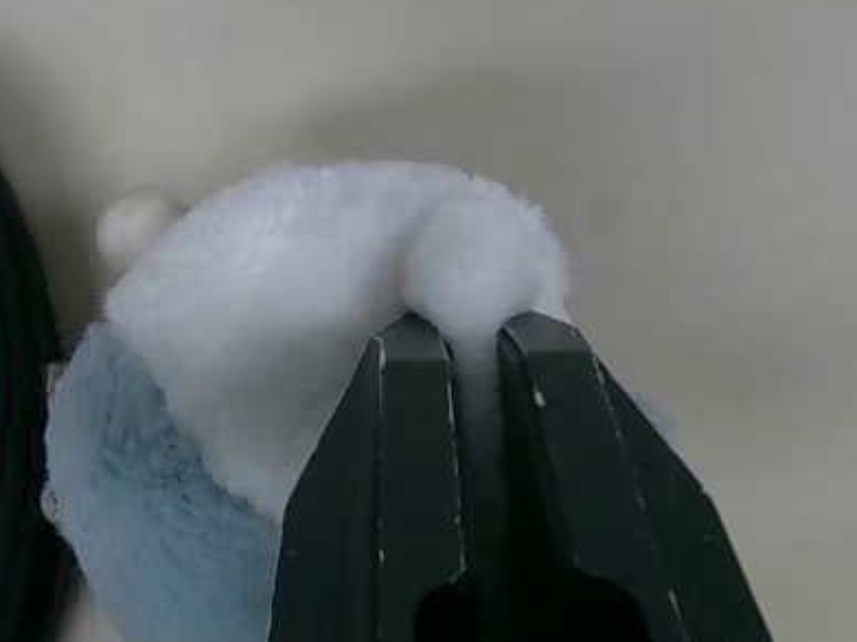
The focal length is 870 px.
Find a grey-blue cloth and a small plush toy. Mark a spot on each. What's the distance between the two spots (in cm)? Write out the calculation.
Grey-blue cloth: at (178, 557), depth ≈ 10.1 cm
Small plush toy: at (198, 395), depth ≈ 10.5 cm
Difference across the image ≈ 1.8 cm
Depth difference = 10.5 − 10.1 = 0.4 cm
Straight-line distance = √(difference across the image² + depth difference²) = √(1.8² + 0.4²) = 1.8 cm
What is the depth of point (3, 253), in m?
0.18
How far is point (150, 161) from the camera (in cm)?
19.4
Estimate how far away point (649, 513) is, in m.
0.06
